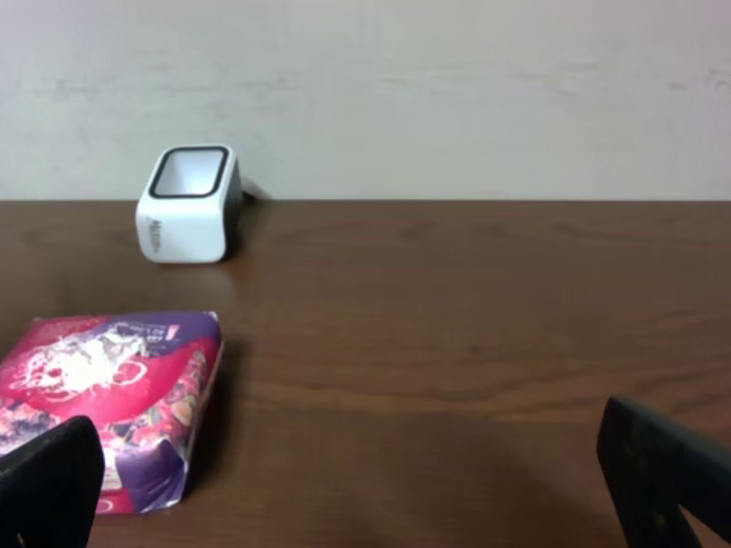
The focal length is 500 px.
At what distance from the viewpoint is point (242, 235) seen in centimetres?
53.8

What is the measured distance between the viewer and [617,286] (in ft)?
1.443

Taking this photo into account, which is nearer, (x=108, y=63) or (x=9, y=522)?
(x=9, y=522)

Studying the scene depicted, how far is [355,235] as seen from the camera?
1.745 ft

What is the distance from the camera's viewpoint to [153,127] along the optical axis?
0.574m

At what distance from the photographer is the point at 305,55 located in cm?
52.4

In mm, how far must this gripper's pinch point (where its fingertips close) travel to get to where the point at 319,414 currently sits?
234

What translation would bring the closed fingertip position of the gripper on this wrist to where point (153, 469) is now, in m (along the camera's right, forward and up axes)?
(-0.101, 0.146, -0.064)

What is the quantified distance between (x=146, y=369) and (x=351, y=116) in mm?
379

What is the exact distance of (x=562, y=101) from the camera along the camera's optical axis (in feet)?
1.756

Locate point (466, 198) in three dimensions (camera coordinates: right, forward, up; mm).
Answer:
(121, 600, 91)

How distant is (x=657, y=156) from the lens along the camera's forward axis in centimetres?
56.0

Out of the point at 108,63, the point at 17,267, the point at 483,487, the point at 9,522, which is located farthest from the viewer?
the point at 108,63

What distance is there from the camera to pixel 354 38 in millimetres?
513

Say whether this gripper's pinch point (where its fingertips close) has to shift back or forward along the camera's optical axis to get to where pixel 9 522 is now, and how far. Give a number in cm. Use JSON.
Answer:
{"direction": "back", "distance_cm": 2.8}

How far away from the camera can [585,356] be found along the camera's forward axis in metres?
0.363

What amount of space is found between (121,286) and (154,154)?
0.700ft

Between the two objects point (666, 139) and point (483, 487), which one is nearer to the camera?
point (483, 487)

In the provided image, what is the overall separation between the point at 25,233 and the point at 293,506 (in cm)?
49.4

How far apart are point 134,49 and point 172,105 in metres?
0.069

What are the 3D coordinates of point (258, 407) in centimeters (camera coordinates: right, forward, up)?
(-7.2, 32.6, -8.9)

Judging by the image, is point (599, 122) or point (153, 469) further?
point (599, 122)

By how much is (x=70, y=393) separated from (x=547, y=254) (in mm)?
415

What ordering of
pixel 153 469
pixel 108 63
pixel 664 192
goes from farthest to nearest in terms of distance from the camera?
pixel 664 192, pixel 108 63, pixel 153 469

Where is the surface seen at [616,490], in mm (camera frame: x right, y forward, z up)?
(47, 95, -41)

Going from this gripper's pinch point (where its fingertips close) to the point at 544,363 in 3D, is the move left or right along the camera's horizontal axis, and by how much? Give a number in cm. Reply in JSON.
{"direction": "right", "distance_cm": 13.2}

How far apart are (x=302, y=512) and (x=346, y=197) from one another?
41.1cm
